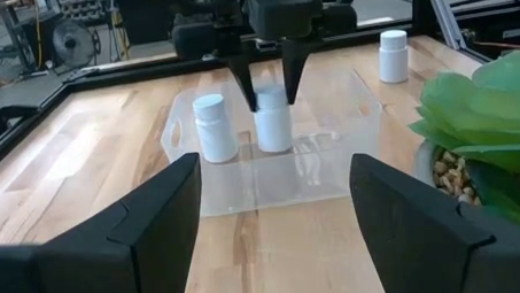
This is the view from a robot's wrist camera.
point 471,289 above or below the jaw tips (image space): Below.
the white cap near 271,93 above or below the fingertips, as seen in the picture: Above.
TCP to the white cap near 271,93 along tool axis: 294 mm.
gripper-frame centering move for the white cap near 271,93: Right: 20 mm; down: 73 mm.
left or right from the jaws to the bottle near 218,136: Left.
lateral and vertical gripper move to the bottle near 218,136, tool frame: Left: 39 mm; down: 123 mm.
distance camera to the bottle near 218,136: 426 mm.
